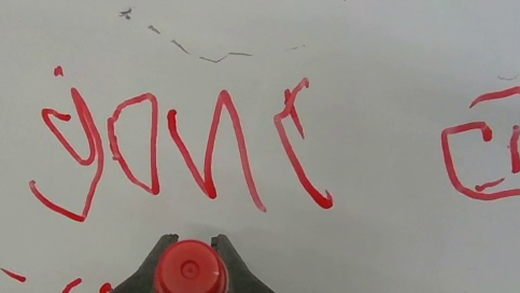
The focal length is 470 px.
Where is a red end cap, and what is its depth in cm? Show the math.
Pixel: (191, 273)
Endpoints: (154, 278), (226, 278)
Size in pixels = 226 - 154 = 72 px
Real size ≈ 1.5 cm
Distance from the camera = focal length · real size / size in pixels = 470 · 1.5 / 72 = 9.8 cm
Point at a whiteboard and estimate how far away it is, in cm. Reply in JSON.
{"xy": [460, 30], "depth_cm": 12.7}
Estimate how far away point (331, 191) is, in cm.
15.1
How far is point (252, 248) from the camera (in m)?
0.164
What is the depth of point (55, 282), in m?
0.188
